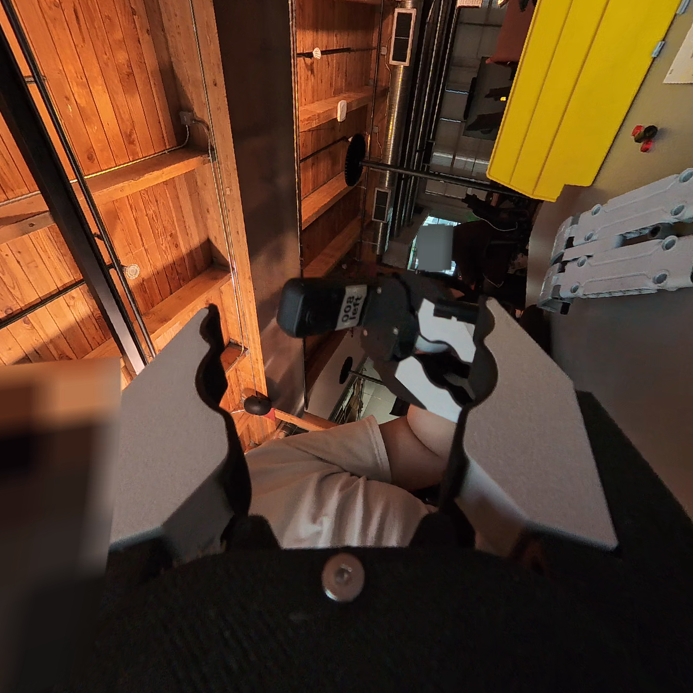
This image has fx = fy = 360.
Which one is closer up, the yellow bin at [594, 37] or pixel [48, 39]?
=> yellow bin at [594, 37]
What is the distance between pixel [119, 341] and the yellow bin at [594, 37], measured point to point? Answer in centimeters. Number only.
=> 315
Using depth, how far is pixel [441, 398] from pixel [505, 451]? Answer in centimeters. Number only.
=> 18
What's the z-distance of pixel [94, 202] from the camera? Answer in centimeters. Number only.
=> 217
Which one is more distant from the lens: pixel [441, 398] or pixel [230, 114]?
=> pixel [230, 114]
